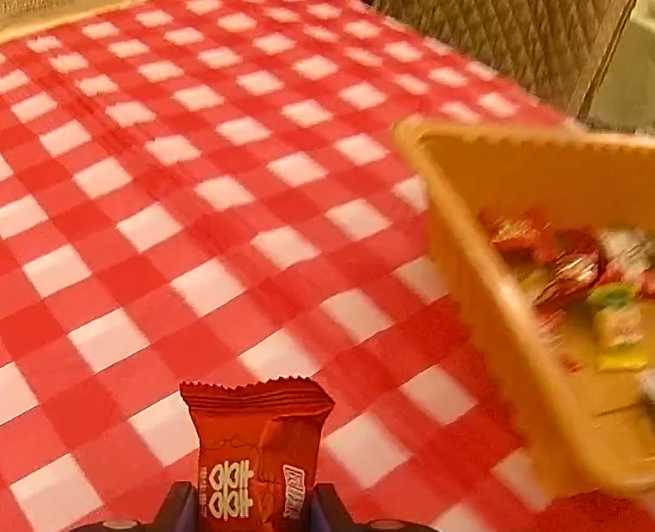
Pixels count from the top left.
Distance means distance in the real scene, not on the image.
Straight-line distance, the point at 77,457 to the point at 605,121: 205.9 centimeters.
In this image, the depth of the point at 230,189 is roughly 35.9 centimeters.
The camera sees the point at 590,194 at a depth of 36.9 centimeters.
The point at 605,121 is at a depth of 191.6 centimeters.
